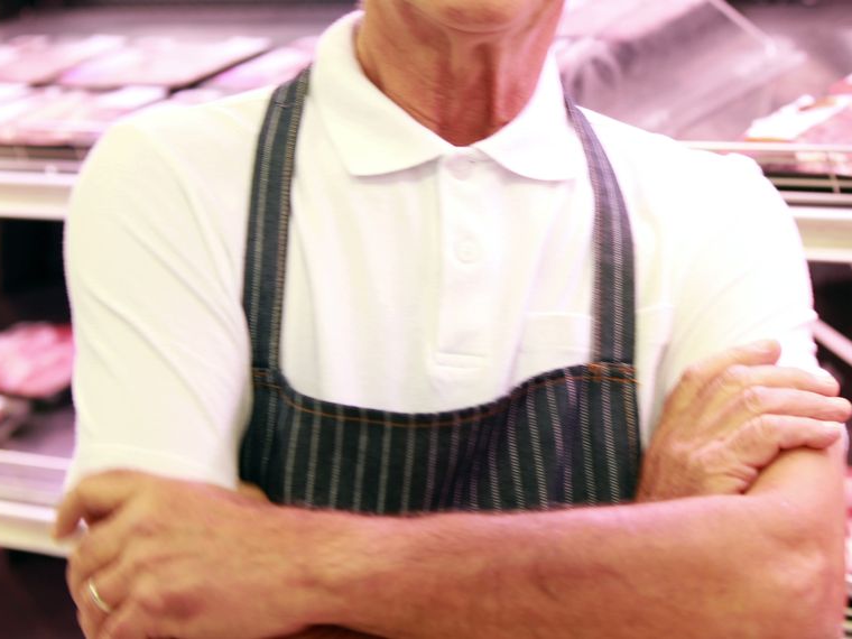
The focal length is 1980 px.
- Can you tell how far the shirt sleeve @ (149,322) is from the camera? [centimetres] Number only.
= 127.8
